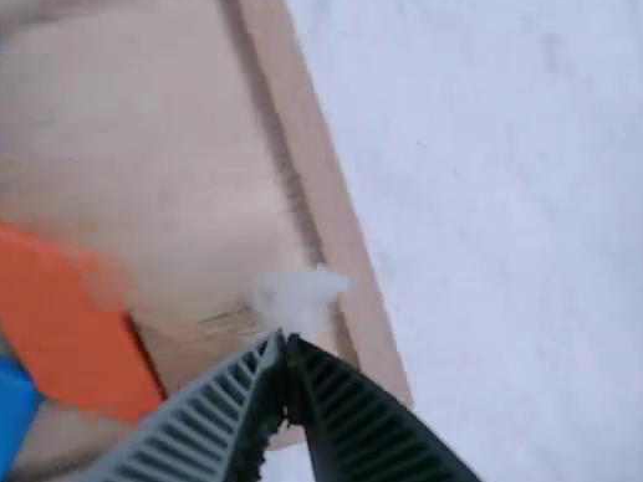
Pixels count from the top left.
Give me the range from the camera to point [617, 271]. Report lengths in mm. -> 147 mm
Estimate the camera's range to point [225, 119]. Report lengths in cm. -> 13.4 cm
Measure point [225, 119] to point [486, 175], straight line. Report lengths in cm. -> 6.5 cm
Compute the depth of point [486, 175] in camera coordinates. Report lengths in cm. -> 14.1 cm
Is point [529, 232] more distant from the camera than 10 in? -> nope
